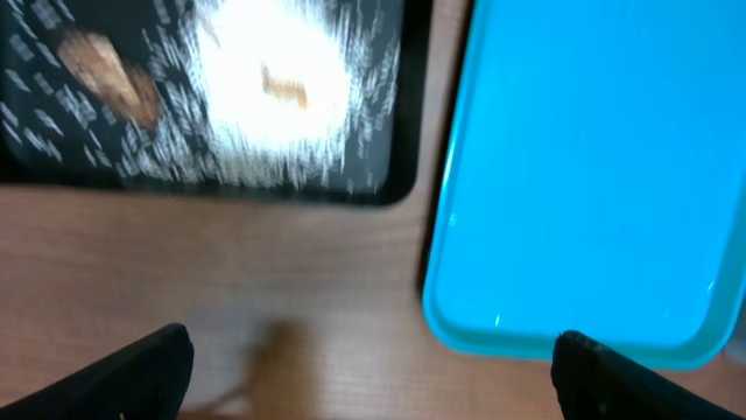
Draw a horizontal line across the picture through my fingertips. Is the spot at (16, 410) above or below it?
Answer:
below
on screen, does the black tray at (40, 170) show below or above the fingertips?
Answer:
above
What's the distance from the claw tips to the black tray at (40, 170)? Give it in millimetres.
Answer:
264
